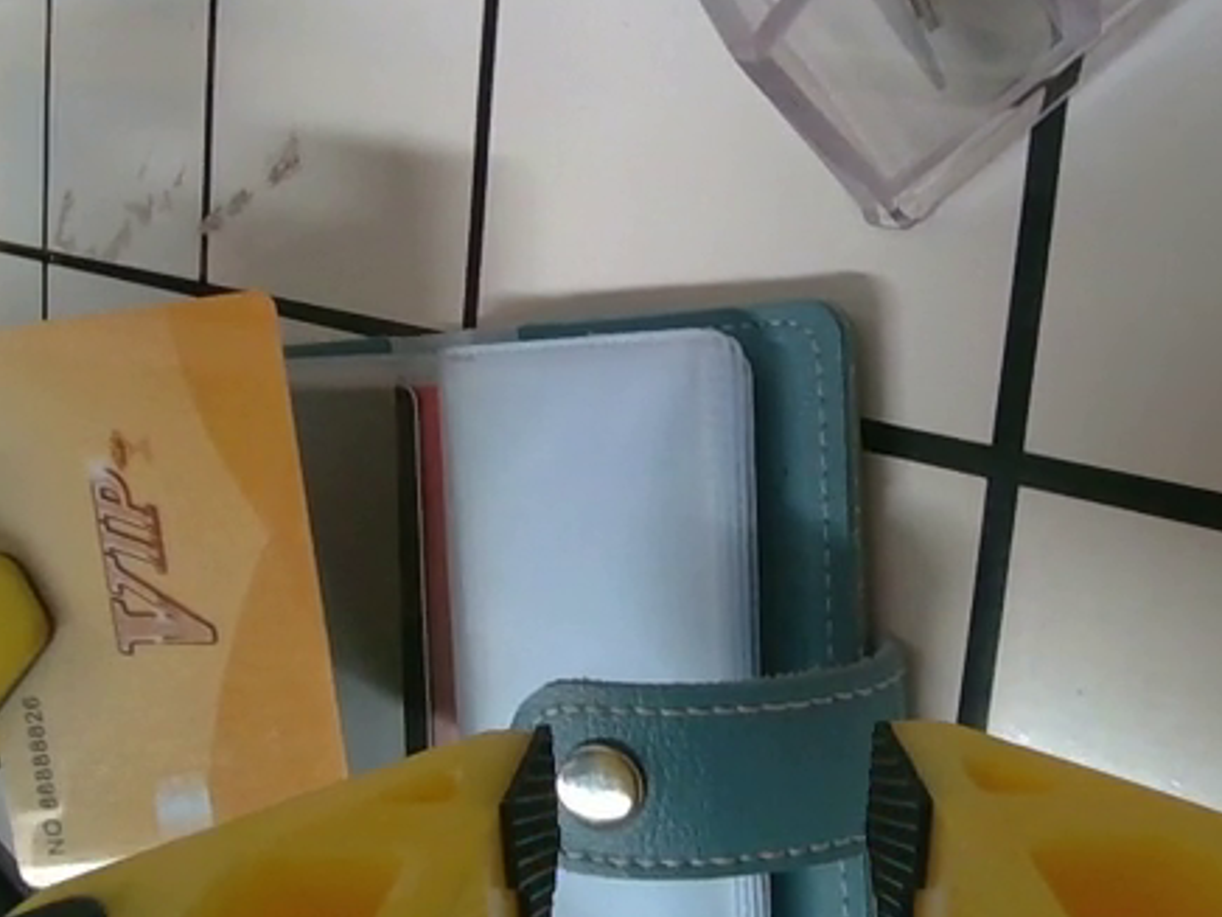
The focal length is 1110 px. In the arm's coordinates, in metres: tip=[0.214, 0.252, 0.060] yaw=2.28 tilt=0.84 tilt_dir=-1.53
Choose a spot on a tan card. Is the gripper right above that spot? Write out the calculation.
Tan card: at (119, 447)
Spot straight below the gripper: (991, 668)
Gap right in the image ~ -0.110 m
Gap up in the image ~ 0.027 m
Image right, in the arm's axes = (cos(yaw), sin(yaw)) = (cos(2.28), sin(2.28)) = (-0.651, 0.759)
Image up, in the arm's axes = (-sin(yaw), cos(yaw)) = (-0.759, -0.651)
Move = gap right * image right + gap up * image up = -0.110 * (-0.651, 0.759) + 0.027 * (-0.759, -0.651) = (0.051, -0.101) m
Goal = tip + move = (0.214, 0.252) + (0.051, -0.101) = (0.265, 0.151) m
Distance to move = sqrt(0.051**2 + (-0.101)**2) = 0.113 m
Lined up (within 0.02 m)? 0.113 >= 0.02, so no
